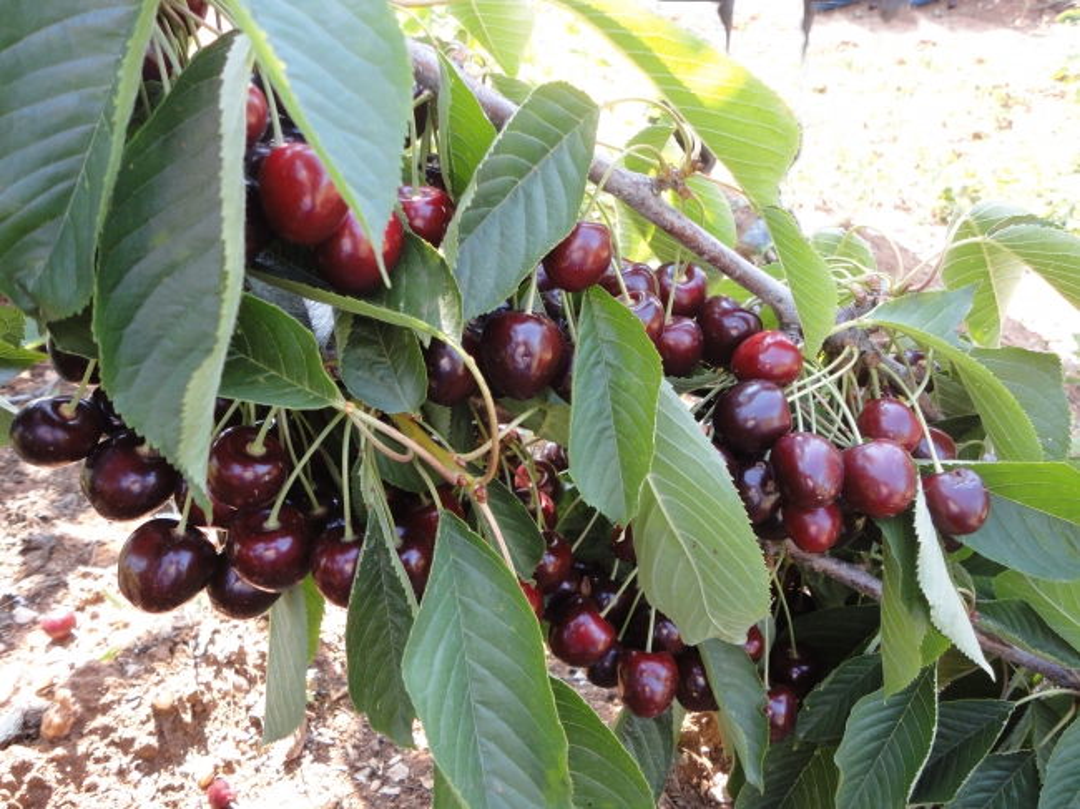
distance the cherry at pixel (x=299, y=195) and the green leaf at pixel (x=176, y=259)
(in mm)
~43 millimetres.
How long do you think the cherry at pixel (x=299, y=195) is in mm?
~28 millimetres.
